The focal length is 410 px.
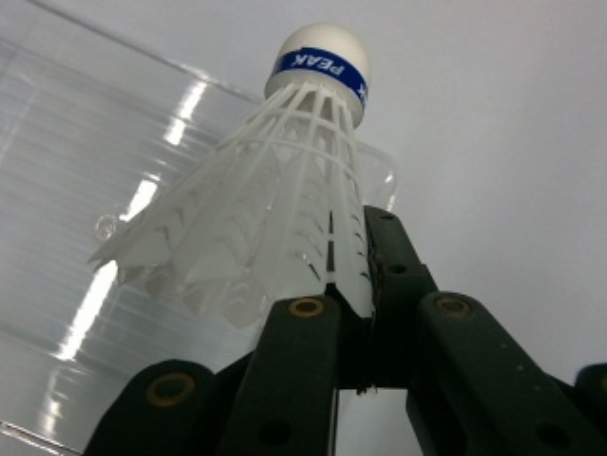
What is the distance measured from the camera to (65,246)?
9.23 inches

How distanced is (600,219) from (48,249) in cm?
33.9

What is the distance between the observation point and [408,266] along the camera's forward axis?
86 mm

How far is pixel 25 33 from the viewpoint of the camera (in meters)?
0.24

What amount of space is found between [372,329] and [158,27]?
0.805 ft

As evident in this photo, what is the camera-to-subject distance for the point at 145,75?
24.9 cm

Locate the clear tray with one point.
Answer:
[19,219]

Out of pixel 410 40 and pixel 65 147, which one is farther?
pixel 410 40

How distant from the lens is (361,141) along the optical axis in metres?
0.25

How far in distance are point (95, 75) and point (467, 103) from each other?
0.23m

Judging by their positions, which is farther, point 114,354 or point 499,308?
point 499,308

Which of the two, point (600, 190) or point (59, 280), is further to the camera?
point (600, 190)

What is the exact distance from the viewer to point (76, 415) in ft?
0.74

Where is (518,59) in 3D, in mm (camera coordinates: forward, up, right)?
(269, 112, 144)

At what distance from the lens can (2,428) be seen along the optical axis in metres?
0.22

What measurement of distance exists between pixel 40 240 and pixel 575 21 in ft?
1.21

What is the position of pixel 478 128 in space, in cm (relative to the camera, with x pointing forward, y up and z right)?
(26.2, 6.4, 11.3)

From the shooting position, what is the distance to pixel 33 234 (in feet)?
0.77
